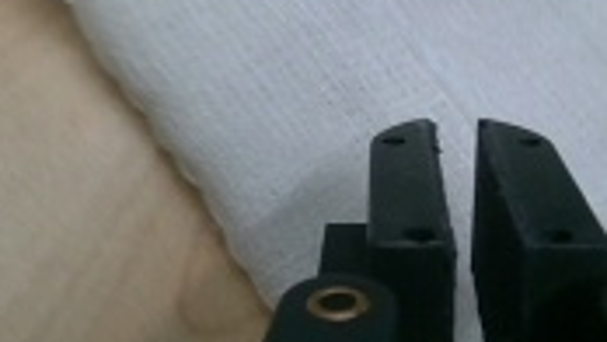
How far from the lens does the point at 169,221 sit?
11.3 cm

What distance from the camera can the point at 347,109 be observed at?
0.108 m

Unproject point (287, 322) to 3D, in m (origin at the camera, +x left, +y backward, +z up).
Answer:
(0.001, -0.068, -0.013)

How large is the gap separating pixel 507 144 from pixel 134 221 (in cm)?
5.4

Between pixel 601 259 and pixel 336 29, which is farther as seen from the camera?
pixel 336 29

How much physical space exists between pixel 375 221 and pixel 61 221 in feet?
0.170

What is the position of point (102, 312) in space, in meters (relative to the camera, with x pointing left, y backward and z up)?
(0.027, -0.106, -0.019)

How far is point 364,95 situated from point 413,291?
0.042 m

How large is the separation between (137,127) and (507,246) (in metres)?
0.059

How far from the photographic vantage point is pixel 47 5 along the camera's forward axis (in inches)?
4.68

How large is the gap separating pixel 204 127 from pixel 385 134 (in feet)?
0.078

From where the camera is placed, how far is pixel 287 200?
0.098m

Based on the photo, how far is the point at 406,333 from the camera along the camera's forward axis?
76 mm

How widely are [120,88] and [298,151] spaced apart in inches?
1.22

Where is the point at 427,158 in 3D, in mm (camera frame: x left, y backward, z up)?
(-15, -91, 2)

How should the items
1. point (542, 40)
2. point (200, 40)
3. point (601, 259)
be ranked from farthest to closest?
point (542, 40) → point (200, 40) → point (601, 259)

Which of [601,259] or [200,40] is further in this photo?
[200,40]

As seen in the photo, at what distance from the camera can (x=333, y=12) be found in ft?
0.388

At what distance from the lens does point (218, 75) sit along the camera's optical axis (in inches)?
4.09

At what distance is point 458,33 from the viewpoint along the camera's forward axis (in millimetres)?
128

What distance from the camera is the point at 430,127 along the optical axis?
0.099 meters

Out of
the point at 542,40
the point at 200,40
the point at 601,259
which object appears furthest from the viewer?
the point at 542,40

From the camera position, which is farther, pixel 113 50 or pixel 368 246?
pixel 113 50
